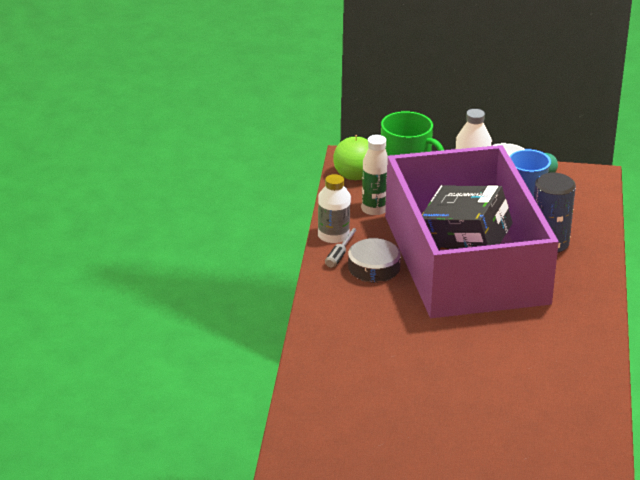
Quick one: is the box seen at [468, 216] under 0.08m wide?
[1] Yes
[2] No
Answer: [2]
how far is it the bottle seen at [374, 176] to the box seen at [468, 216]
[1] 0.04m
[2] 0.25m
[3] 0.07m
[4] 0.14m
Answer: [2]
